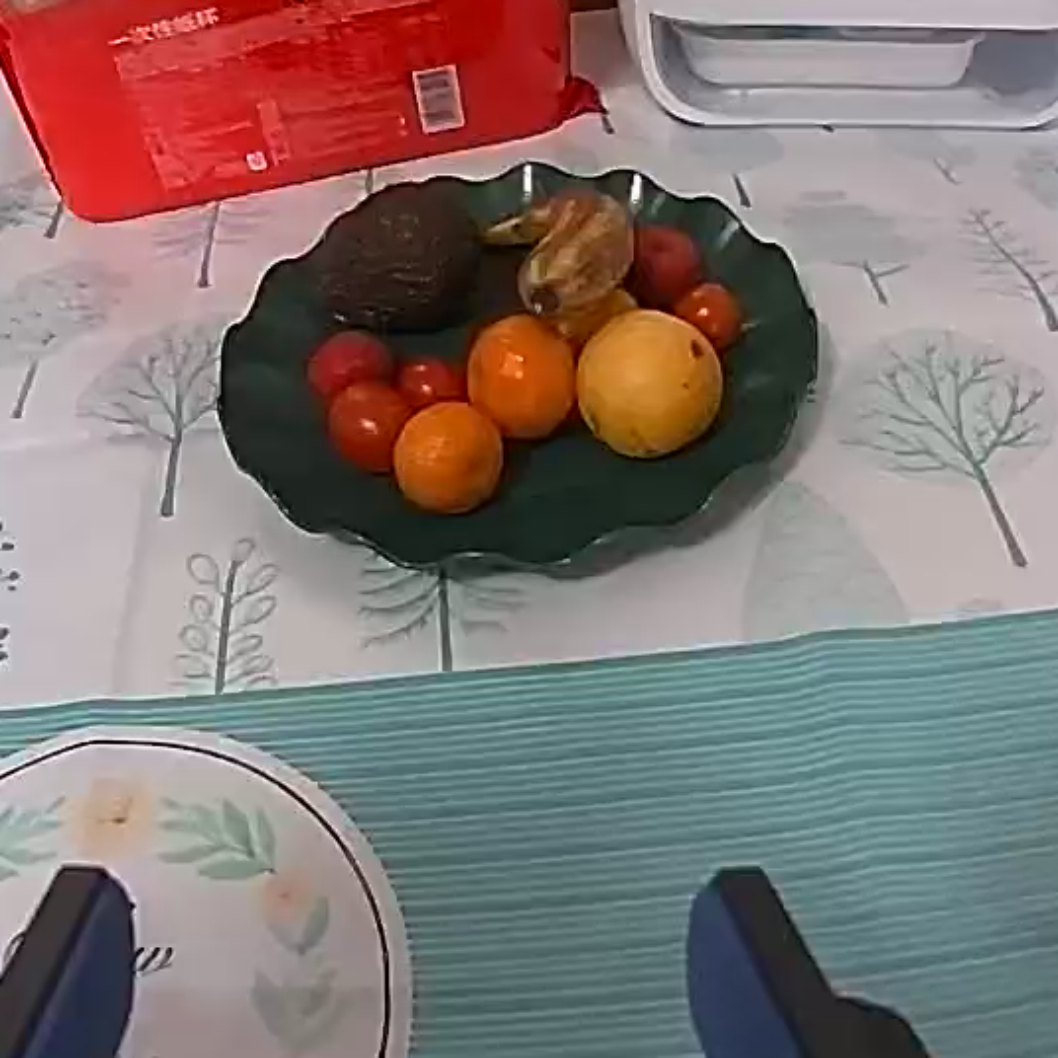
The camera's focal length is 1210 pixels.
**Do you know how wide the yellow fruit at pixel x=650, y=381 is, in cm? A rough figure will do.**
approximately 5 cm

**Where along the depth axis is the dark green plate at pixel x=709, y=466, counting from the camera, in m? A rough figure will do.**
approximately 0.42 m

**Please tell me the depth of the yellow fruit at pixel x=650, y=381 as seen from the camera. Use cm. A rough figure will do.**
approximately 42 cm

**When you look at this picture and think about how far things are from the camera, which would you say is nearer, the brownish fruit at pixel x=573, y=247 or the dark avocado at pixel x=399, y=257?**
the brownish fruit

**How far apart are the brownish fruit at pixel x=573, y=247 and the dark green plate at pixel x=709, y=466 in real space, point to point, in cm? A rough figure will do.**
approximately 9 cm

